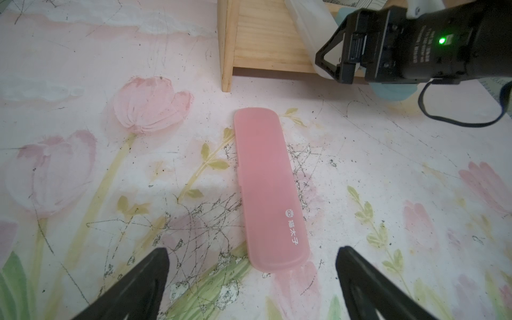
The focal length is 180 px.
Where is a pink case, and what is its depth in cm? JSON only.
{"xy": [278, 244], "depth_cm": 20.8}
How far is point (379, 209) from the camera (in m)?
0.27
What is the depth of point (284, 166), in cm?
25.8
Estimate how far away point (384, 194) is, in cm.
28.8
